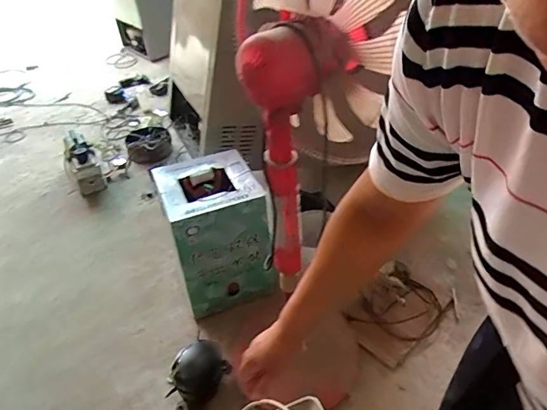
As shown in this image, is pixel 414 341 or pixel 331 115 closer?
pixel 331 115

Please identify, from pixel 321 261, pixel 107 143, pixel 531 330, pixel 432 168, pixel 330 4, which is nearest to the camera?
pixel 531 330

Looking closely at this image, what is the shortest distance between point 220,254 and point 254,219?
0.15m

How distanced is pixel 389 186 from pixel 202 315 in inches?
48.37

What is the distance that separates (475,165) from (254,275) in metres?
1.25

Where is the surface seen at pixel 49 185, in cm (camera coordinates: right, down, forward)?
(-112.1, -10.0, 217.9)

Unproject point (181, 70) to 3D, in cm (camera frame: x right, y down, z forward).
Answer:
(-43.4, -63.3, 205.4)

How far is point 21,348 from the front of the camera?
4.723 ft

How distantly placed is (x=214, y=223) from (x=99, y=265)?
0.70m

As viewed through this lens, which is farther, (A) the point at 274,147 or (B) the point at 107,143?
(B) the point at 107,143

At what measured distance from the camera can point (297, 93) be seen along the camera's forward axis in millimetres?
781

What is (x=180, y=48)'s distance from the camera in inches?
76.25

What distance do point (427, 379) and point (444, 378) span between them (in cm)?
5.0

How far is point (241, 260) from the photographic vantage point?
1438 millimetres

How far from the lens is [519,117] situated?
23.7 cm

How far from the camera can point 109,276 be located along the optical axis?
169.8 centimetres

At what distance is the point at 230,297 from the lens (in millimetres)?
1509

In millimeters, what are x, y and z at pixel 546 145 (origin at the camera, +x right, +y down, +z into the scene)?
(139, -30, 222)

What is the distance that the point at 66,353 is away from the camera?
1.44 metres

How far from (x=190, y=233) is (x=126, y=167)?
106.0 cm

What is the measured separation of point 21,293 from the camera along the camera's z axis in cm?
164.3

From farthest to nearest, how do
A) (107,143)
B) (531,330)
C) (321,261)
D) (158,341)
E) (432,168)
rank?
(107,143), (158,341), (321,261), (432,168), (531,330)

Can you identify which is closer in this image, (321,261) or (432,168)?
(432,168)
